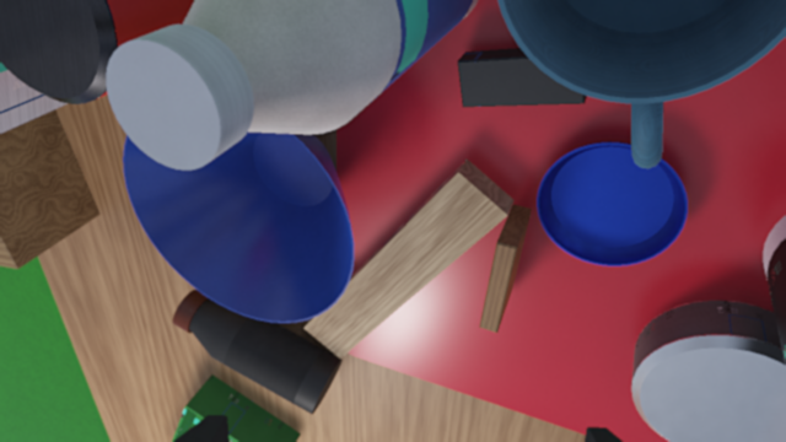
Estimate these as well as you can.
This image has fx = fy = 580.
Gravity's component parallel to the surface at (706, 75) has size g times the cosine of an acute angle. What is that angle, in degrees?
0

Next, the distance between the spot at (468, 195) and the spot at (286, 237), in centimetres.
12.0

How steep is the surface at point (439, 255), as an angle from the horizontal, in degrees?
0

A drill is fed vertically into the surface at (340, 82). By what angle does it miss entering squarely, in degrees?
65

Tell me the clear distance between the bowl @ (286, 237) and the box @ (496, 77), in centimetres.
6.9

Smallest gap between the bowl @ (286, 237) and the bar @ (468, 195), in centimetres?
2.9

